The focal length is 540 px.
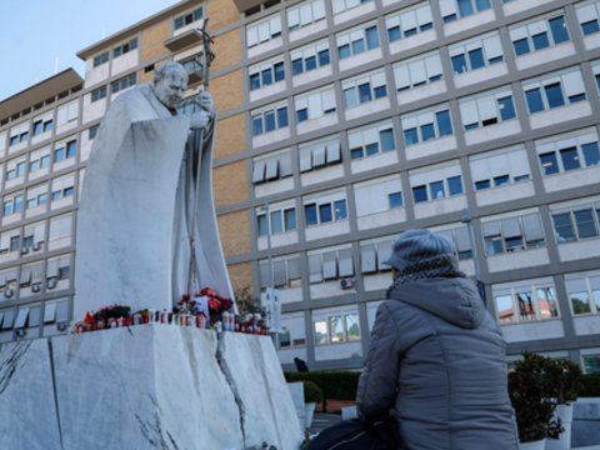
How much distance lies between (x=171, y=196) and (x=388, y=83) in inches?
915

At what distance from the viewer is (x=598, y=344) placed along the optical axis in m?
21.5

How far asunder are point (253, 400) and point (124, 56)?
3742 centimetres

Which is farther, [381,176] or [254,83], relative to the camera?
[254,83]

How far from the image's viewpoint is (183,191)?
7385 mm

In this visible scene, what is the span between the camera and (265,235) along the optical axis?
2924 cm

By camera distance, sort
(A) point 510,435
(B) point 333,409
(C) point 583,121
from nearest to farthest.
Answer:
(A) point 510,435 → (B) point 333,409 → (C) point 583,121

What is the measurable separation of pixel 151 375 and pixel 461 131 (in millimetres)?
23700

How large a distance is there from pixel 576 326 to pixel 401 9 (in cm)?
1742

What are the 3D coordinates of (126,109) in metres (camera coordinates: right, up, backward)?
(-2.17, 1.45, -6.69)

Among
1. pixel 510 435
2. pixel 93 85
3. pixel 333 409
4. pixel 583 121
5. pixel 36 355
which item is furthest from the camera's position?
pixel 93 85

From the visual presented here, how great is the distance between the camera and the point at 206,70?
7.87 metres

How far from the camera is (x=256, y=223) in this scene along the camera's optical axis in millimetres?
29671

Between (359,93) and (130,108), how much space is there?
2334 centimetres

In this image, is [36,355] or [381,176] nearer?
[36,355]

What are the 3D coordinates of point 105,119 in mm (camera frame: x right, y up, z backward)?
(-2504, 1362, -6841)

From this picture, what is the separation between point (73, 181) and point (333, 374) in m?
26.6

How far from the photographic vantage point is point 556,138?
24.2 m

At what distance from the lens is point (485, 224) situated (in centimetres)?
2462

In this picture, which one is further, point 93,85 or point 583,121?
point 93,85

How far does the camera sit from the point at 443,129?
26.5 m

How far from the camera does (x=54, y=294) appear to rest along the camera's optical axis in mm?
35951

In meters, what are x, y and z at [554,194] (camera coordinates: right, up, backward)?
(10.62, 1.28, -23.65)
